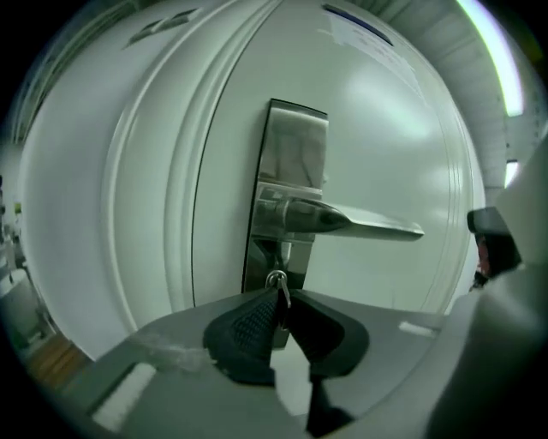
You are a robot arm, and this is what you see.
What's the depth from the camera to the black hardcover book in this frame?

I'd need a view that shows the black hardcover book, and this one doesn't.

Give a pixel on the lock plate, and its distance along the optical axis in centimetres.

294,154, 11.9 cm

